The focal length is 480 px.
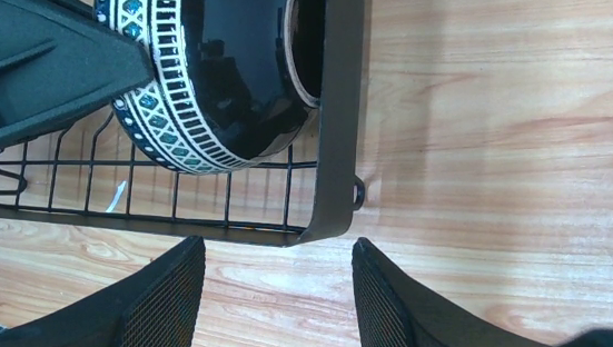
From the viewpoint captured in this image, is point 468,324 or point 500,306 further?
point 500,306

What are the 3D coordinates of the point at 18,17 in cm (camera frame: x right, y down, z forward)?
(-9.7, -5.3, 15.9)

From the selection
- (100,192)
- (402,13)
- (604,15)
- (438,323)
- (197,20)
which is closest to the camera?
(438,323)

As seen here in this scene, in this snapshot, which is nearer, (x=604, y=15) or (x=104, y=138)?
(x=604, y=15)

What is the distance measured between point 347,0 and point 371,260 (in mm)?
134

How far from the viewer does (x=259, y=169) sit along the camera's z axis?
0.279 metres

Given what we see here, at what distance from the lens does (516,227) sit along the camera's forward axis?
22.0cm

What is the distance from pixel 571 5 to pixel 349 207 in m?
0.133

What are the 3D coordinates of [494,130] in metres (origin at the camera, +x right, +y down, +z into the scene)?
(0.088, -0.020, 0.226)

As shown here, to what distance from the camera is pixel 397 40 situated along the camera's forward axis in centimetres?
24.7

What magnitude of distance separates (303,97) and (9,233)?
1.017 feet

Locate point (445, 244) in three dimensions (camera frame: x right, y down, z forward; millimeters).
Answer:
(67, 34, 233)

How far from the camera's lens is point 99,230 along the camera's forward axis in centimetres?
33.1

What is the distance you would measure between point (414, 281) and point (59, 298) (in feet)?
1.067

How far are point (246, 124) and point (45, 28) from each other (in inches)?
2.93

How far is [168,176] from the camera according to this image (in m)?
0.308

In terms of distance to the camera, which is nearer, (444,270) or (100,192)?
(444,270)

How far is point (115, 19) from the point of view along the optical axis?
0.529 feet

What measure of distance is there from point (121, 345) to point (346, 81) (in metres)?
0.158

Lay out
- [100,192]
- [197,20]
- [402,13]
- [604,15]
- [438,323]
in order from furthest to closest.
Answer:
[100,192] > [402,13] > [604,15] > [197,20] > [438,323]

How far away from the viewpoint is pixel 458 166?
0.760 feet

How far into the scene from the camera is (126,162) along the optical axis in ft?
1.052

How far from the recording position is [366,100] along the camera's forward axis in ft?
0.830
